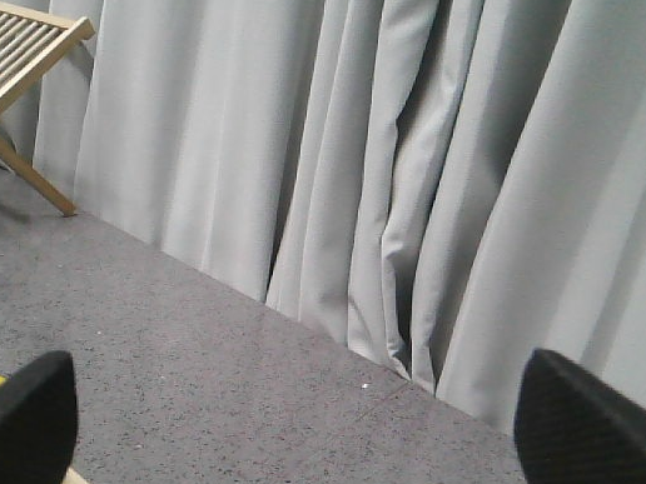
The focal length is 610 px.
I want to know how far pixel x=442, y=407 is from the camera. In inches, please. Approximately 24.2 in
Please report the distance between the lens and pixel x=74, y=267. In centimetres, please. Approximately 73.7 cm
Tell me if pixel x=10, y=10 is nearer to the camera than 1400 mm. Yep
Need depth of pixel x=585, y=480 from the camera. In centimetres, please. Approximately 9.9 cm
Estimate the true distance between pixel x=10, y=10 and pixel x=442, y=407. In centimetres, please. Approximately 79.4 cm
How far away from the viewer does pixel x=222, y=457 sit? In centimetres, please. Approximately 48.0 cm
